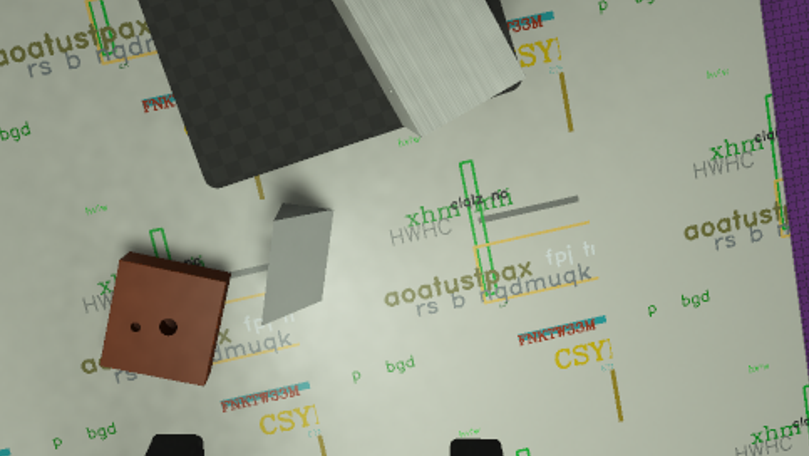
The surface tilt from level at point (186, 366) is 0 degrees.
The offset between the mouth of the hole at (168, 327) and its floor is 1.9 cm.
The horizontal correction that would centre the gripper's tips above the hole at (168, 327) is 18.7 cm.
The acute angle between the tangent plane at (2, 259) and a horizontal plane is 0 degrees.
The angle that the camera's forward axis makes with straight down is 13 degrees.
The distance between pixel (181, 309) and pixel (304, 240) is 11.8 cm.
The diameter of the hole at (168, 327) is 1.5 cm.
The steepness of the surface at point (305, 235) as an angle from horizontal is 62 degrees.
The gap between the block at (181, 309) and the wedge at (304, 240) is 3.6 cm.
